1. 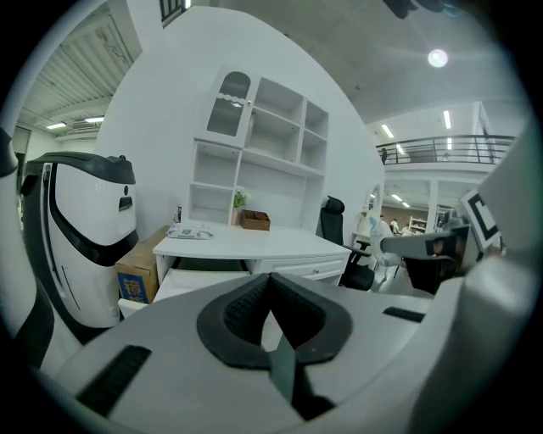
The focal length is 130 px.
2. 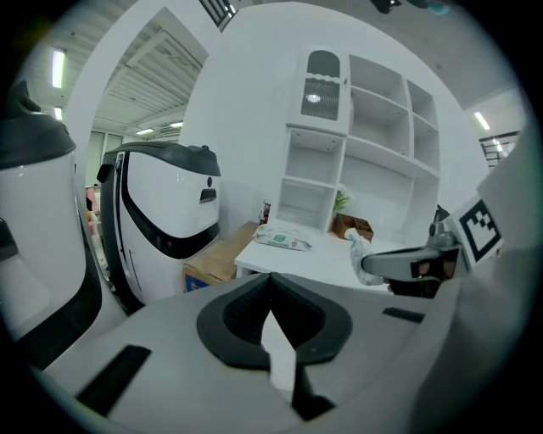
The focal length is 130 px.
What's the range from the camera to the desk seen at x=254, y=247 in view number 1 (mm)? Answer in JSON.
{"result_mm": 553}

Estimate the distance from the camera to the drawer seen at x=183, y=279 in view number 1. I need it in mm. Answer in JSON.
{"result_mm": 435}

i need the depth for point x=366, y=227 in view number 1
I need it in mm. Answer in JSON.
{"result_mm": 1600}

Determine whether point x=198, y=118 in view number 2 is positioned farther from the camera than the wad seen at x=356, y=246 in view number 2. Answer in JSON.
{"result": true}

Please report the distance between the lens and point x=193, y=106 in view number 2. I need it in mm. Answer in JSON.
{"result_mm": 861}

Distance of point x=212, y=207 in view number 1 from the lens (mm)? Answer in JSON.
{"result_mm": 932}

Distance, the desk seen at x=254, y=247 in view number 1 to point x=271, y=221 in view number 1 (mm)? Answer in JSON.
{"result_mm": 599}

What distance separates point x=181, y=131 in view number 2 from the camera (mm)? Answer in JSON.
{"result_mm": 923}

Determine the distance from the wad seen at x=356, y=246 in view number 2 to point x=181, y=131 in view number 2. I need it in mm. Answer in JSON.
{"result_mm": 1456}

